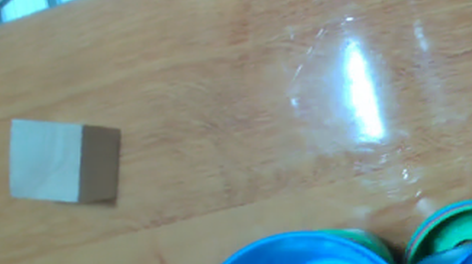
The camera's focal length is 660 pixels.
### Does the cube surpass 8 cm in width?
No

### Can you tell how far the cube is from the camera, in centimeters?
40.5

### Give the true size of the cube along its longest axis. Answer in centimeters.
6.7

